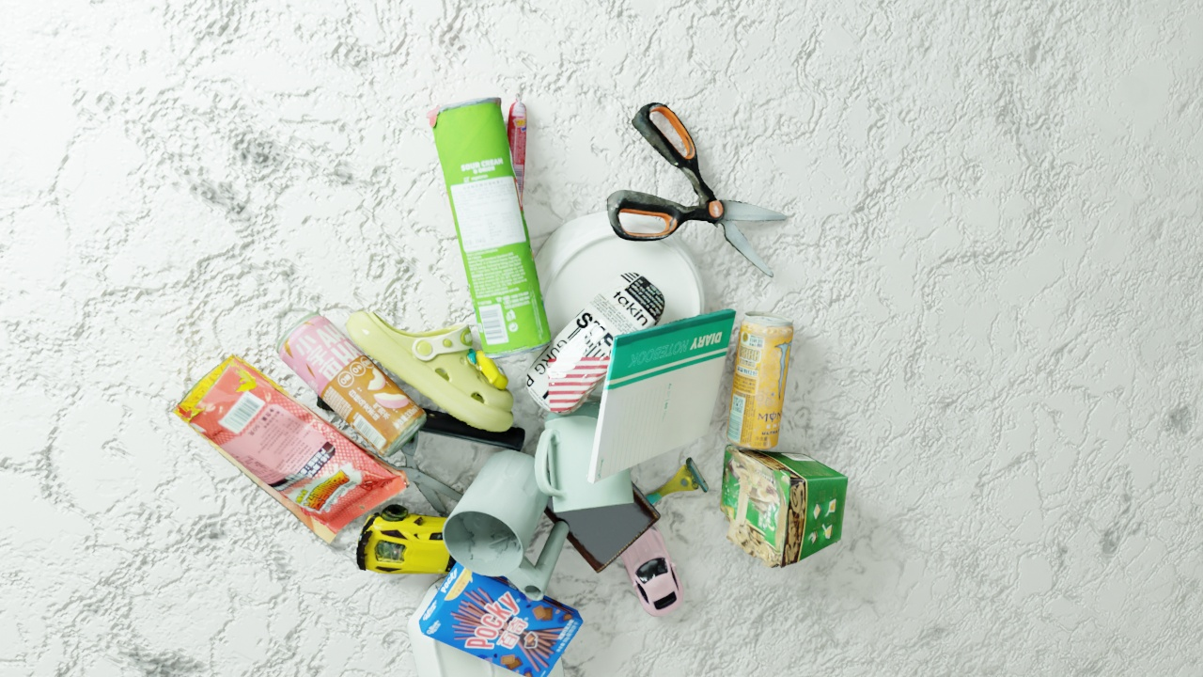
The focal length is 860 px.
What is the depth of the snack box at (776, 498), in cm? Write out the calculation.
Edge pixels: (720, 505), (845, 505)
Actual size parallel to the image plane ~ 14.1 cm
Apparent size = 845 - 720 = 125 px
Depth = focal length * actual size / apparent size = 860 * 14.1 / 125 = 97.0 cm
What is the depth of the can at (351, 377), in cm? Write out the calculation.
Edge pixels: (293, 327), (409, 440)
Actual size parallel to the image plane ~ 15.3 cm
Apparent size = sqrt((409 - 293)**2 + (440 - 327)**2) = 162 px
Depth = focal length * actual size / apparent size = 860 * 15.3 / 162 = 81.2 cm
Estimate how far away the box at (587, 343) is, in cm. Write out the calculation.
Edge pixels: (651, 281), (536, 403)
Actual size parallel to the image plane ~ 16.6 cm
Apparent size = sqrt((651 - 536)**2 + (403 - 281)**2) = 168 px
Depth = focal length * actual size / apparent size = 860 * 16.6 / 168 = 85.0 cm
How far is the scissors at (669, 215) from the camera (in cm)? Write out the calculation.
Edge pixels: (611, 227), (768, 268)
Actual size parallel to the image plane ~ 16.6 cm
Apparent size = sqrt((768 - 611)**2 + (268 - 227)**2) = 162 px
Depth = focal length * actual size / apparent size = 860 * 16.6 / 162 = 88.1 cm
